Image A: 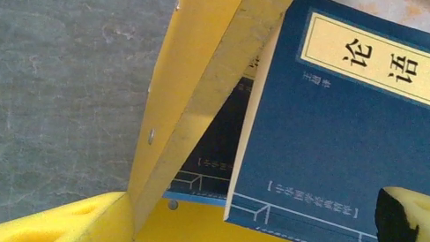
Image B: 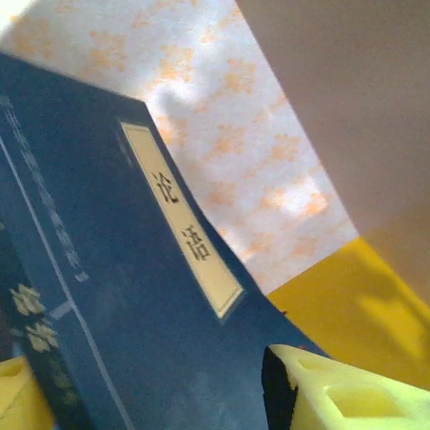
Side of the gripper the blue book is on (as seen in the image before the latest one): right
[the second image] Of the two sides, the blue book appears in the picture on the left.
